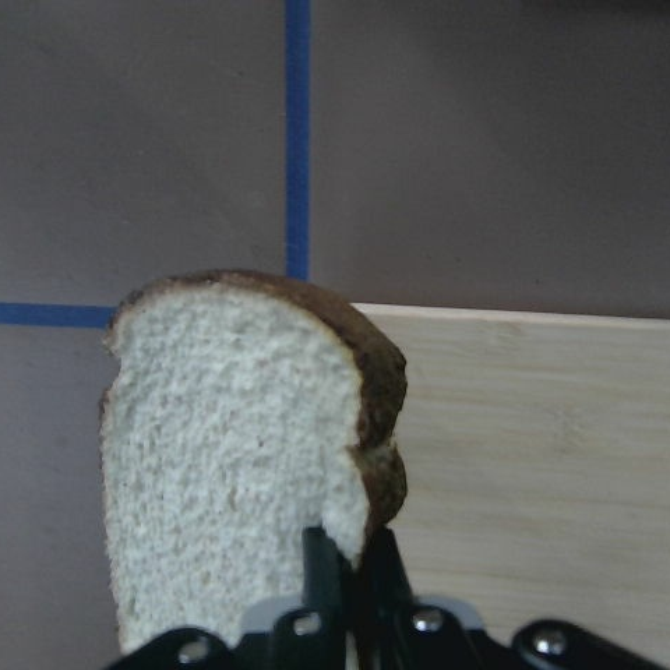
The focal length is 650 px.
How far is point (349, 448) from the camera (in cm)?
14.6
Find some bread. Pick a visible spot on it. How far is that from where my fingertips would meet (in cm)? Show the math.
Where the fingertips would meet: pixel (347, 568), depth: about 16.0 cm
Bread: pixel (251, 404), depth: about 16.0 cm
Forward = object depth - fingertip depth = 16.0 - 16.0 = 0.0 cm
Right of the fingertips: about -2.4 cm
Down from the fingertips: about -4.1 cm
Total distance = sqrt(forward^2 + right^2 + down^2) = sqrt(0.0^2 + (-2.4)^2 + (-4.1)^2) = 4.8 cm
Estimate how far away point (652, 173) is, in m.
0.26
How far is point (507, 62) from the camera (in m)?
0.25
